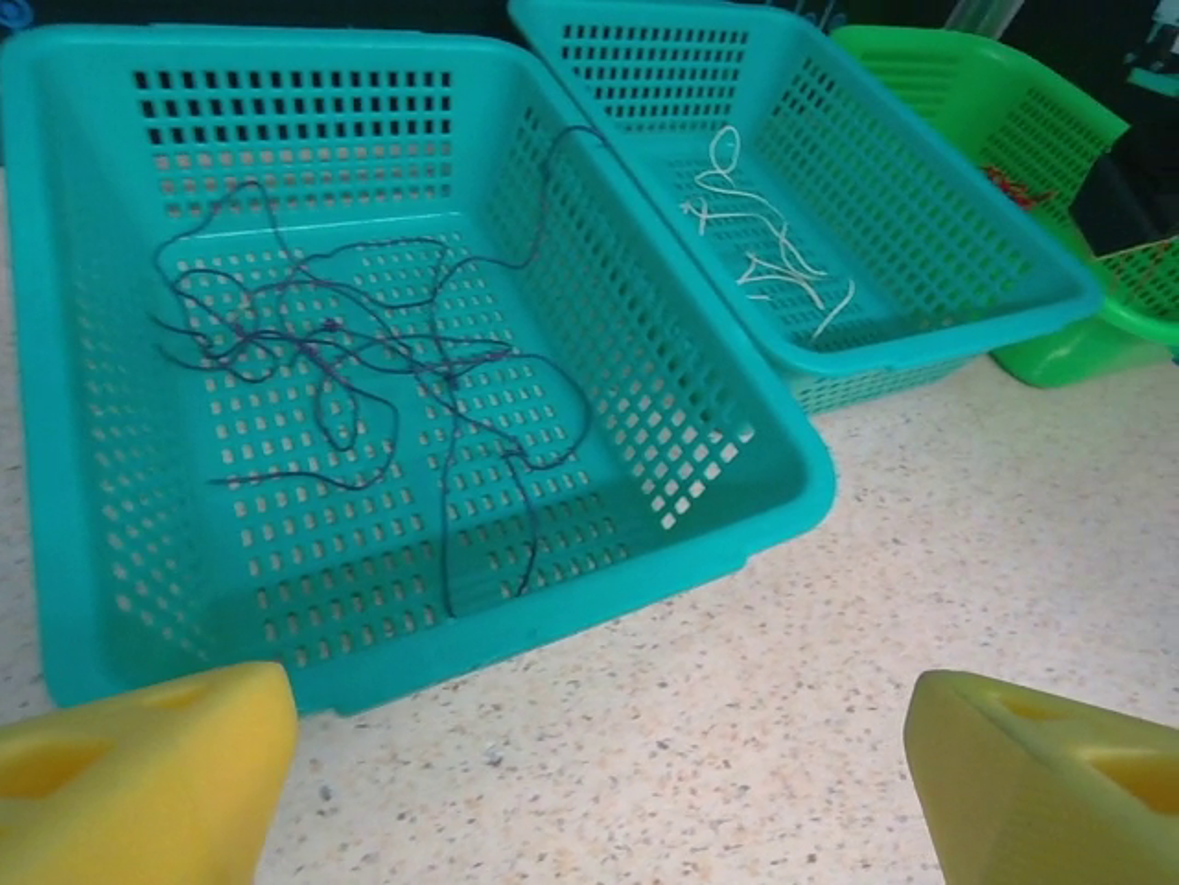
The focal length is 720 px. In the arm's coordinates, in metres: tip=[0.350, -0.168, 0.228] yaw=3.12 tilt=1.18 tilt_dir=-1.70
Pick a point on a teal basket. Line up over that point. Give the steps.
Teal basket: pixel (374, 137)
Where the gripper would land: below the picture
Gap right in the picture ≈ -0.102 m
Gap up in the picture ≈ 0.375 m
Picture right, in the arm's axes = (cos(yaw), sin(yaw)) = (cos(3.12), sin(3.12)) = (-1.000, 0.022)
Picture up, in the arm's axes = (-sin(yaw), cos(yaw)) = (-0.022, -1.000)
Move = gap right × picture right + gap up × picture up = -0.102 × (-1.000, 0.022) + 0.375 × (-0.022, -1.000) = (0.094, -0.377) m
New position = tip + move = (0.350, -0.168) + (0.094, -0.377) = (0.444, -0.545) m
Distance to move = √(0.094² + (-0.377)²) = 0.389 m
Lined up before the move (within 0.02 m)? 0.389 ≥ 0.02, so no
